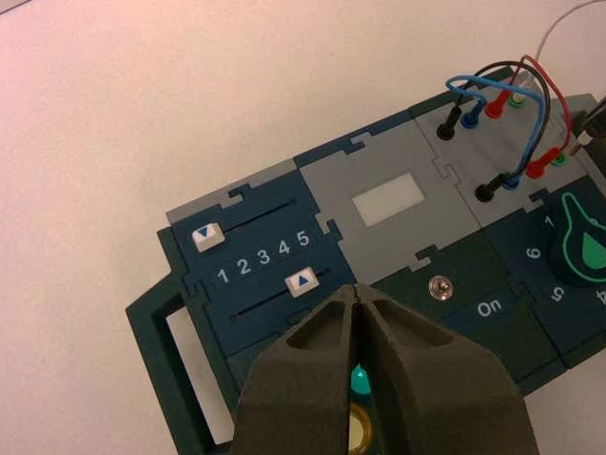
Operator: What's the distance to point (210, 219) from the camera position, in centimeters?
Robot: 29.6 centimeters
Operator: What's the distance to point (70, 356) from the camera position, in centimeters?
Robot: 35.4 centimeters
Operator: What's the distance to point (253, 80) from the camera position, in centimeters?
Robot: 42.9 centimeters
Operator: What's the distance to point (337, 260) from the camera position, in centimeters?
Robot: 28.5 centimeters
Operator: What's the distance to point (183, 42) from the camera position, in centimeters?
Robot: 44.4 centimeters
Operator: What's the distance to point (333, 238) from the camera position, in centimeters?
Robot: 29.0 centimeters
